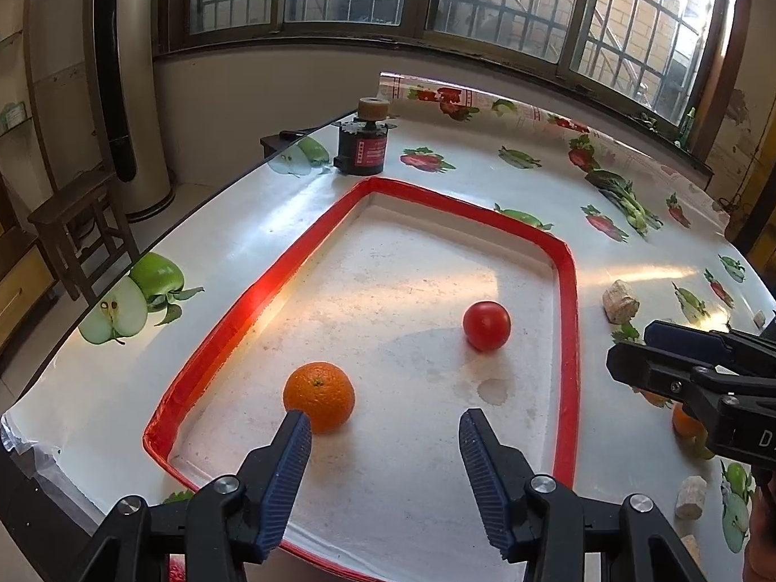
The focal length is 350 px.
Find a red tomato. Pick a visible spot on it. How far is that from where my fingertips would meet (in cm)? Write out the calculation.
Where the fingertips would meet: at (383, 417), depth ≈ 13.1 cm
Red tomato: at (487, 325), depth ≈ 21.3 cm
Ahead = object depth − fingertip depth = 21.3 − 13.1 = 8.2 cm
Right of the fingertips ≈ 6.5 cm
Down from the fingertips ≈ -3.6 cm
Distance = √(ahead² + right² + down²) = √(8.2² + 6.5² + (-3.6)²) = 11.1 cm
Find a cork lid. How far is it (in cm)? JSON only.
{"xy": [373, 108], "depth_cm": 32.9}
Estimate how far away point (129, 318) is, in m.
0.199
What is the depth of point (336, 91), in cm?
123.7
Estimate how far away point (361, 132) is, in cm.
34.7
